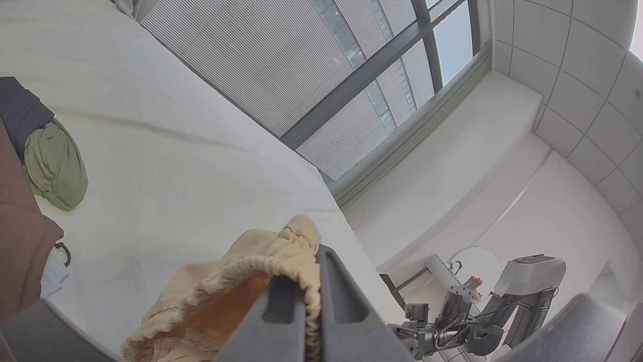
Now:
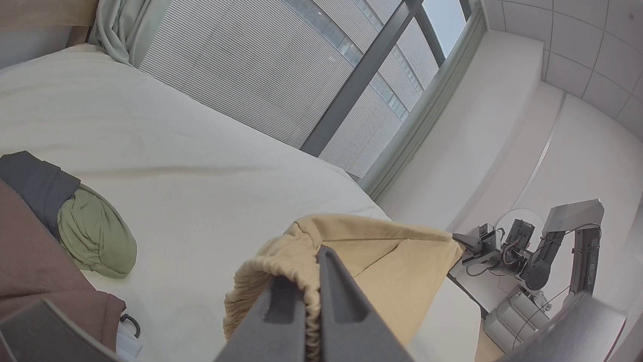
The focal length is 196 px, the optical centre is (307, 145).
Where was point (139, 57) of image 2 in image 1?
[143, 12]
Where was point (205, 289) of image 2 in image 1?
[140, 241]
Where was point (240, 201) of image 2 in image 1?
[199, 172]
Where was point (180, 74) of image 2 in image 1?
[180, 37]
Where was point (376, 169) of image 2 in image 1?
[350, 175]
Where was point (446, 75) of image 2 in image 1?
[440, 102]
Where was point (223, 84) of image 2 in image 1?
[220, 57]
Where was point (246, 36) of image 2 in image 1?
[253, 16]
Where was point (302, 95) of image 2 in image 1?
[294, 87]
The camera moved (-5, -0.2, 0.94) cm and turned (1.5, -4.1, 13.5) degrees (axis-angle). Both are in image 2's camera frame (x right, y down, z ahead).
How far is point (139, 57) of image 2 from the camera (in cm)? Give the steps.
Same point in image 1: (143, 12)
Lens distortion: too large to triangulate
Estimated depth: about 74.9 cm
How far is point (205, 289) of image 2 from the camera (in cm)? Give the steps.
Same point in image 1: (140, 241)
Lens distortion: too large to triangulate
Estimated depth: about 23.4 cm
